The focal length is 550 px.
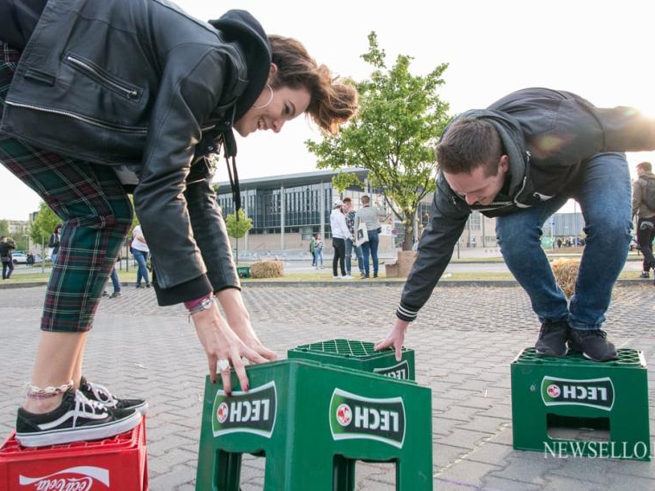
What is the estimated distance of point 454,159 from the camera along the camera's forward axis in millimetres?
2299

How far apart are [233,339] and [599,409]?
1614 millimetres

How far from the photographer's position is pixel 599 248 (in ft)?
8.66

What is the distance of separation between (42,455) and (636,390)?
224 centimetres

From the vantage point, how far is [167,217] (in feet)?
5.52

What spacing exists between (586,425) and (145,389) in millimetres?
2708

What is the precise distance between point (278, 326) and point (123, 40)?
5.38 meters

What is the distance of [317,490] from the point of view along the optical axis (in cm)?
146

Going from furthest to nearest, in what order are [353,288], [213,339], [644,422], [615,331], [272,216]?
1. [272,216]
2. [353,288]
3. [615,331]
4. [644,422]
5. [213,339]

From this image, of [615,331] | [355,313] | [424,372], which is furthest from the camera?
[355,313]

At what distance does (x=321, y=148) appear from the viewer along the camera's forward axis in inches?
740

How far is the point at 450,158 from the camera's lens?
2.31 meters

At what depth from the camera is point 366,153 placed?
18133mm

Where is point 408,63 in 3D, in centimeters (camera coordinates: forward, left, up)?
(1848, -272, 612)

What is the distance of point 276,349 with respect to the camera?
5.11m

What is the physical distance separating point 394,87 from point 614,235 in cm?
1660

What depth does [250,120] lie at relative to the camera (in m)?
2.23

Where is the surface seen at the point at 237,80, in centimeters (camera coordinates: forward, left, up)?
(190, 31, 57)

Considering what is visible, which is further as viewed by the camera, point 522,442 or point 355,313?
point 355,313

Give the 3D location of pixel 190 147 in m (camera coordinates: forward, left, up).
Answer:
(1.79, 0.44, 0.32)

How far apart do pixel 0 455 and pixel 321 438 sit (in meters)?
1.05

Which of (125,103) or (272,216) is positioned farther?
(272,216)
